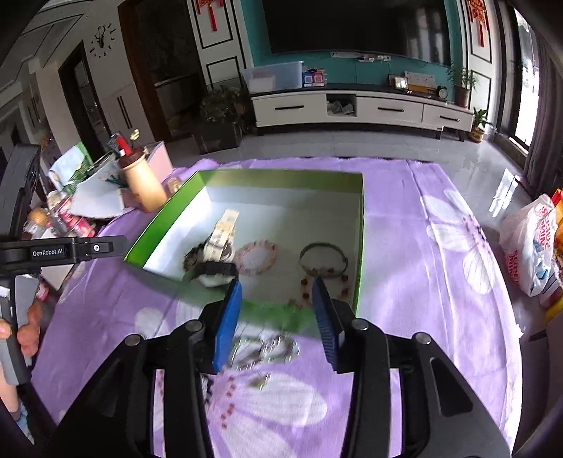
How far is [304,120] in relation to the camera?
1628mm

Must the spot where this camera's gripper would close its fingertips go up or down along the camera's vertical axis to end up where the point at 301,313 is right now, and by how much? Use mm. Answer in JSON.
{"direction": "down", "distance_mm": 28}

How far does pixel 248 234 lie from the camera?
33.0cm

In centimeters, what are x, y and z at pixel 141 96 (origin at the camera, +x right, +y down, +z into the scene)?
(-162.9, -158.3, 182.4)

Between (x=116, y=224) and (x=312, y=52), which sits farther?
(x=312, y=52)

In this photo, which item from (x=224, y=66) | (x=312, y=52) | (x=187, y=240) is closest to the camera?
(x=187, y=240)

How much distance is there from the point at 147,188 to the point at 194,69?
357.1 cm

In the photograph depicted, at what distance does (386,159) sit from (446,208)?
0.636 feet

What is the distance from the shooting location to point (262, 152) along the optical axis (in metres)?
1.57

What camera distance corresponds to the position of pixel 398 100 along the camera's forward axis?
4.336 feet

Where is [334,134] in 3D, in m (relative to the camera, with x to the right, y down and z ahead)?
(0.466, -0.786, 1.641)

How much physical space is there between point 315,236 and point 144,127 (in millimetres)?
2807

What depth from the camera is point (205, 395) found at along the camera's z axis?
0.560ft

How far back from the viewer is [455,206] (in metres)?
0.30

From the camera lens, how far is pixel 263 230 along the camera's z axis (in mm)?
331

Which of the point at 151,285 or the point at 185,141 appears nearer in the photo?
the point at 151,285

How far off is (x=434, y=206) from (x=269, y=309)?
0.34 metres

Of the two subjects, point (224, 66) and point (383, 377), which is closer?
point (383, 377)

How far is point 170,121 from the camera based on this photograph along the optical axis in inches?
99.39

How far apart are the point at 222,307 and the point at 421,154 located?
1.74 meters

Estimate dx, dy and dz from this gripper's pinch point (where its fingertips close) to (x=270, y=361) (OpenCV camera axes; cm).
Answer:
(-1.0, 10.1, 6.6)

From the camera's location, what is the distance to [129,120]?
2.04 metres

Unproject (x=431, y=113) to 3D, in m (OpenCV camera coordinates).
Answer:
(1.312, -0.988, 1.305)

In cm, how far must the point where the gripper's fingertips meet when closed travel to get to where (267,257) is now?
16.4

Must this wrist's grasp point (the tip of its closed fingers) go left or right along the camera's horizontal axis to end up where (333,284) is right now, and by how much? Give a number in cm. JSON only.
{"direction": "right", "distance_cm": 6.5}

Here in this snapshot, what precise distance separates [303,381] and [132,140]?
1.774 feet

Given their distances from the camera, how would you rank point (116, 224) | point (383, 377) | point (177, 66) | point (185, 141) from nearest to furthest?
point (383, 377) < point (116, 224) < point (185, 141) < point (177, 66)
